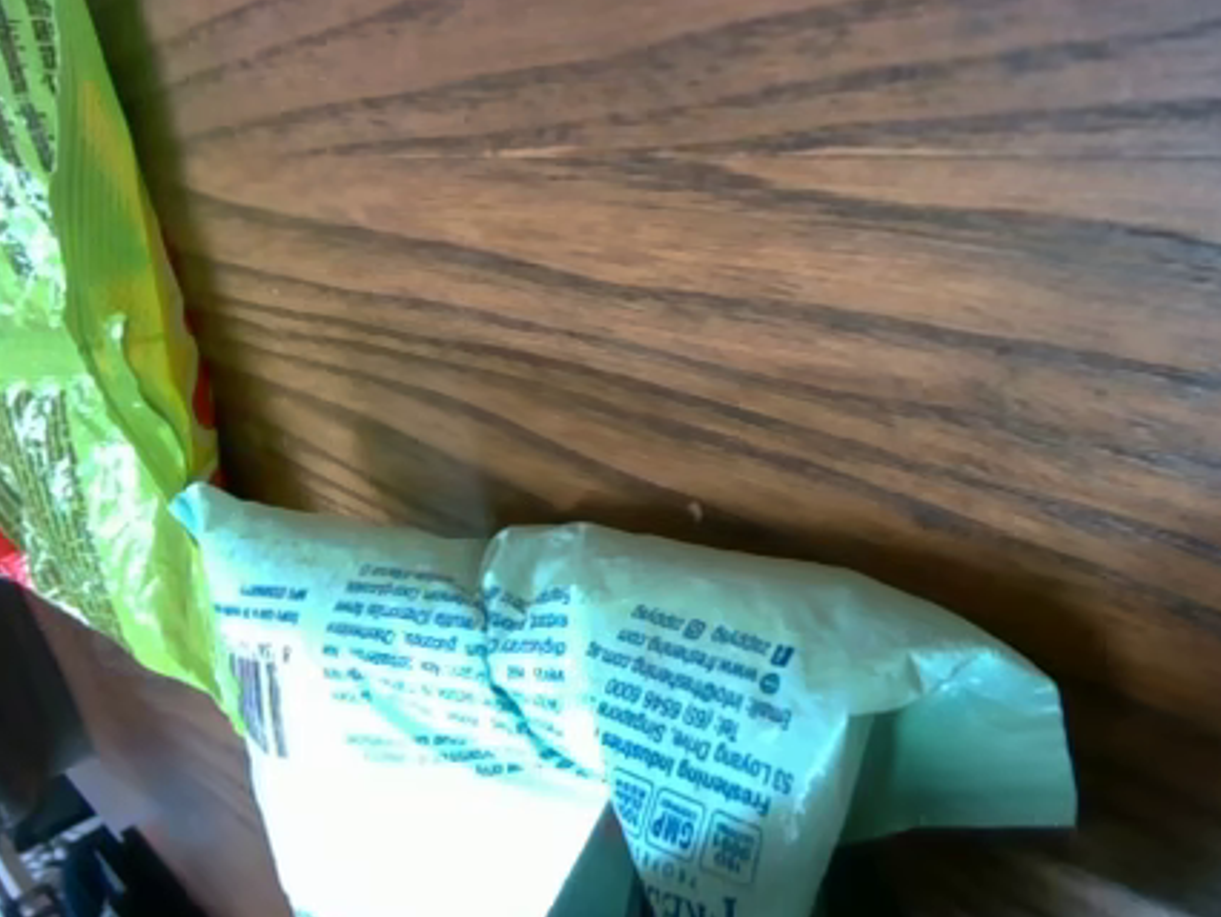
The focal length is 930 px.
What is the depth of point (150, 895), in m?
0.466
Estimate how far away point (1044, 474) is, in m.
0.073
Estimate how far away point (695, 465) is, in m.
0.099
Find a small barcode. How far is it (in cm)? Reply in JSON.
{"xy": [262, 709], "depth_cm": 11.0}
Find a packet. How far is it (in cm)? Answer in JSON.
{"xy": [517, 677], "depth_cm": 8.9}
